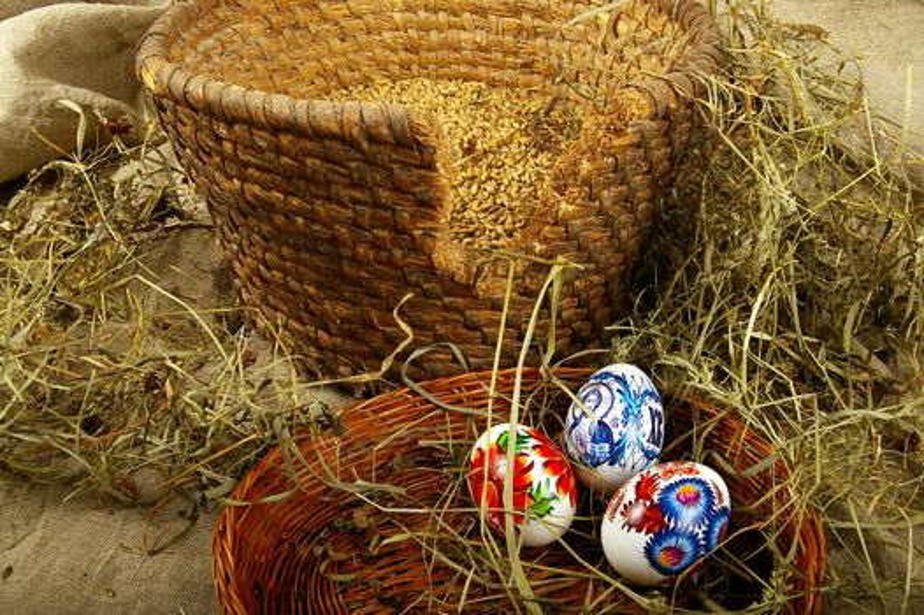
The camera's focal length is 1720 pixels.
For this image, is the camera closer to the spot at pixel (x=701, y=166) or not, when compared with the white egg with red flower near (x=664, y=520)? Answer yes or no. no
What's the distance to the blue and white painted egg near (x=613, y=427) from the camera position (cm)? 71.8
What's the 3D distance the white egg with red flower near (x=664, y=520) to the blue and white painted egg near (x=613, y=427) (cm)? 5.4
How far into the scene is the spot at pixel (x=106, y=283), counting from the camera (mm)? 905
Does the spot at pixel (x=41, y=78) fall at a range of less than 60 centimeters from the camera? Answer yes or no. no
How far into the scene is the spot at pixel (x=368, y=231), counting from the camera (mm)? 763
